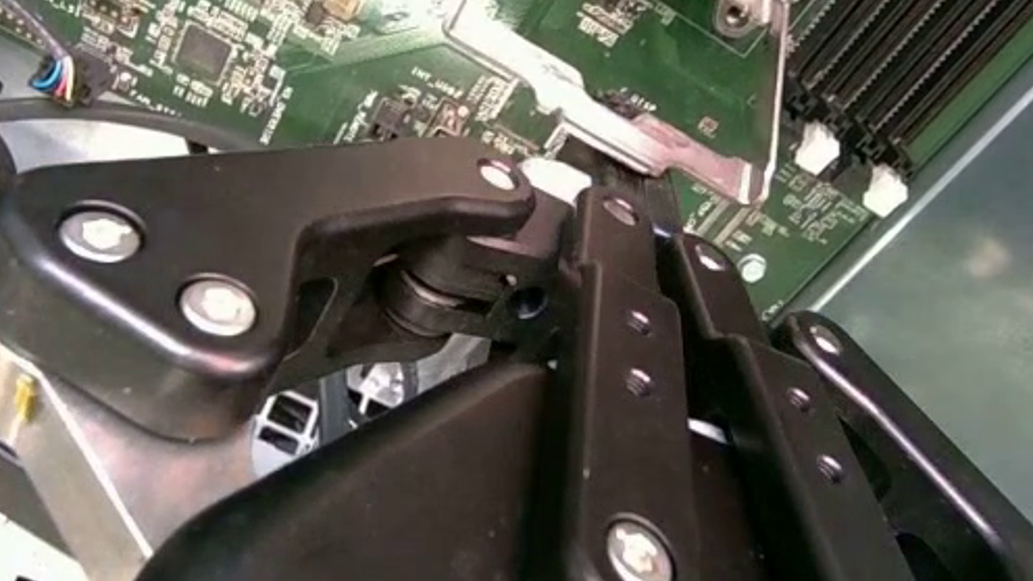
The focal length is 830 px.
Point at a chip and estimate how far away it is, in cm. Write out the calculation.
Pixel: (200, 55)
Edges: (179, 42), (225, 65)
Size in pixels = √((225 - 179)² + (65 - 42)²) = 51 px
Real size ≈ 1.2 cm
Depth = focal length × real size / size in pixels = 830 × 1.2 / 51 = 19.5 cm
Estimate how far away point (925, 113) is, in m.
0.19
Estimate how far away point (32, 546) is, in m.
0.17
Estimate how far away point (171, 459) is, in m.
0.07
